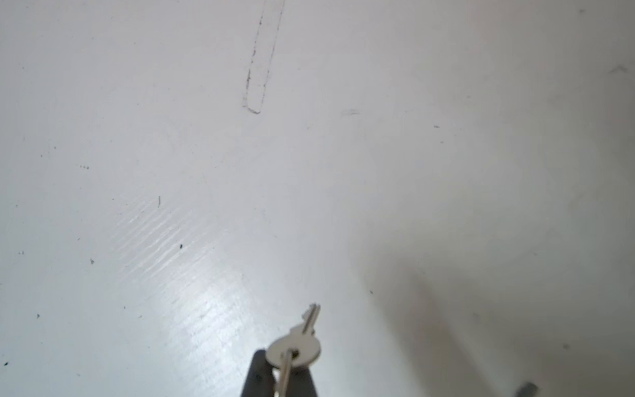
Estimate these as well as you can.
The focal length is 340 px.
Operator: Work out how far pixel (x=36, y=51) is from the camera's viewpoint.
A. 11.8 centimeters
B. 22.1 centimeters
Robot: B.
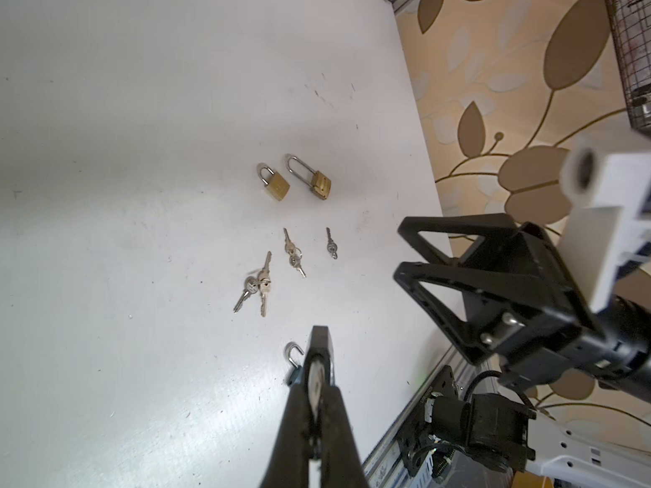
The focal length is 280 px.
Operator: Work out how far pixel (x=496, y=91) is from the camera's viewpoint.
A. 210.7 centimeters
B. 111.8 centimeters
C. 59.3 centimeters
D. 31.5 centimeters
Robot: C.
